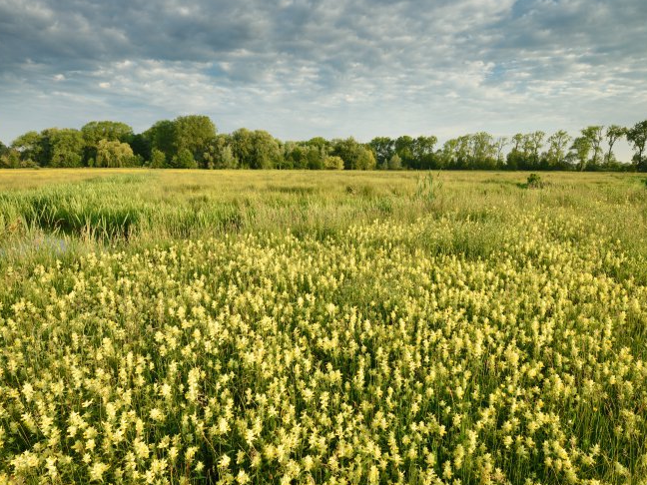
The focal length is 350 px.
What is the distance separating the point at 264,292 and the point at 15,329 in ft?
6.95

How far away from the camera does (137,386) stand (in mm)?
2502

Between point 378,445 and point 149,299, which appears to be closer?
point 378,445

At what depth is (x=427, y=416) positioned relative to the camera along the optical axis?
2283 mm

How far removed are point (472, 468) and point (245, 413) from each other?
142cm

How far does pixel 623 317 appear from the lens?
3.11 meters

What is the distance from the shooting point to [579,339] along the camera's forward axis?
9.73 ft

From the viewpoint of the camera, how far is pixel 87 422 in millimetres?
2238

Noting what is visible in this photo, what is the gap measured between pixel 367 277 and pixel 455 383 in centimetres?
196

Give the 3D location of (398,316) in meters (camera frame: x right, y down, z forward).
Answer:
(0.77, 0.75, 3.53)

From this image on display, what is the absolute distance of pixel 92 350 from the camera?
2.85m

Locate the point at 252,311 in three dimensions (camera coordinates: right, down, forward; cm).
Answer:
(-73, 72, 371)

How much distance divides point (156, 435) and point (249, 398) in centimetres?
56

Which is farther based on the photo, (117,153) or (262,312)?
(117,153)

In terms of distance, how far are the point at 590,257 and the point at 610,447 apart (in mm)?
3991

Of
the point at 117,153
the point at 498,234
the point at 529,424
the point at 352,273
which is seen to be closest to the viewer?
the point at 529,424

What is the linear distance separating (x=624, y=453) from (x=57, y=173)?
2009 inches

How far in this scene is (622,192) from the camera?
13.2 metres

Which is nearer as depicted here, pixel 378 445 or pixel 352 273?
pixel 378 445

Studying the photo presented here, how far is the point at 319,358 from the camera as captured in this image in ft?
9.97

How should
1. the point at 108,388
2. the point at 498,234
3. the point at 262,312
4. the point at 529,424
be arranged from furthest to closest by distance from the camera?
the point at 498,234 → the point at 262,312 → the point at 108,388 → the point at 529,424

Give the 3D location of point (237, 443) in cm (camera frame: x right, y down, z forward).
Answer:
(-52, 122, 219)

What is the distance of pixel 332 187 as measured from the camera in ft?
68.0
